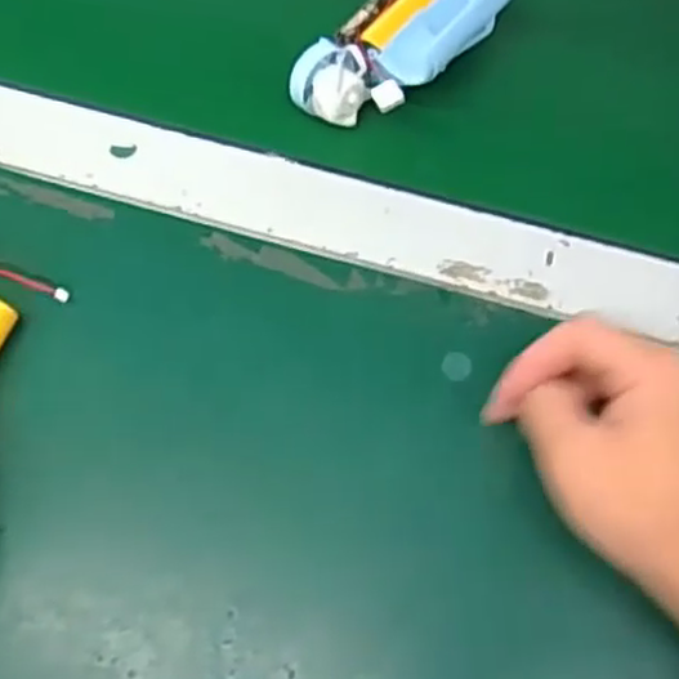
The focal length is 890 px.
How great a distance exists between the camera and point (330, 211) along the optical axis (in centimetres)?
42.1

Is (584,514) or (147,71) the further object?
(147,71)

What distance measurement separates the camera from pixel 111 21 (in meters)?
0.87

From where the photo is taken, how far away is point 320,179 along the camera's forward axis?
0.43m

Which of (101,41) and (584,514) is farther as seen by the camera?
(101,41)

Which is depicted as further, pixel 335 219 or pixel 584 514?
pixel 335 219

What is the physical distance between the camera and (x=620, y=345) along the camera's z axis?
1.083 ft

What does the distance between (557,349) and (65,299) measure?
8.51 inches

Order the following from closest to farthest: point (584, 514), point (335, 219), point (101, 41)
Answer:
point (584, 514) < point (335, 219) < point (101, 41)

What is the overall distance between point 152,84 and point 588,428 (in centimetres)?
68.4

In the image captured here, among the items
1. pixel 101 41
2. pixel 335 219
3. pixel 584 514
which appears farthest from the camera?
pixel 101 41

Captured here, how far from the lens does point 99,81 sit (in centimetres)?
87.0

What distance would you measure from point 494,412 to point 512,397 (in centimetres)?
1.1

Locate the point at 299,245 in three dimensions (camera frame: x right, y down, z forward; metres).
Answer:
(-0.017, -0.044, 0.416)

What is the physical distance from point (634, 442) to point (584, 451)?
0.02 meters

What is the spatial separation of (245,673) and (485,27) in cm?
31.3

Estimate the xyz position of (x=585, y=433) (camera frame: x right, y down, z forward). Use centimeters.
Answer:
(9.1, 3.4, 32.1)

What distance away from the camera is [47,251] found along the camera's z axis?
0.42 m

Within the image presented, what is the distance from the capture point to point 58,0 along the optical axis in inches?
33.75

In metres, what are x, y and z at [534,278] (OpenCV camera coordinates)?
(0.090, -0.028, 0.400)

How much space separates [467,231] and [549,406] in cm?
11.2

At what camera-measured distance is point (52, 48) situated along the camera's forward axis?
85.2 centimetres

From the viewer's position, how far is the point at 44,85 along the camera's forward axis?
2.814 feet
